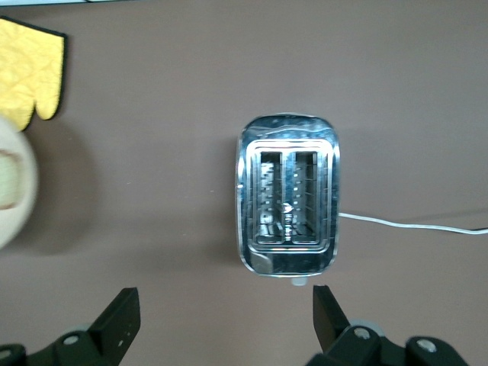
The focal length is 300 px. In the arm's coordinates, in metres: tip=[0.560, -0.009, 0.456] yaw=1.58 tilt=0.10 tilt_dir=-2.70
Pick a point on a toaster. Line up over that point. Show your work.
Toaster: at (288, 194)
Where the gripper would land: (244, 218)
Offset right in the picture ≈ 0.066 m
Offset up in the picture ≈ 0.034 m
Picture right, in the arm's axes = (cos(yaw), sin(yaw)) = (cos(1.58), sin(1.58)) = (-0.009, 1.000)
Picture up, in the arm's axes = (-sin(yaw), cos(yaw)) = (-1.000, -0.009)
Move = offset right × picture right + offset up × picture up = 0.066 × (-0.009, 1.000) + 0.034 × (-1.000, -0.009) = (-0.035, 0.066) m
New position = tip + move = (0.560, -0.009) + (-0.035, 0.066) = (0.525, 0.057) m
Length of the move = √((-0.035)² + 0.066²) = 0.075 m
Lined up to begin with (within 0.02 m)? 0.075 ≥ 0.02, so no
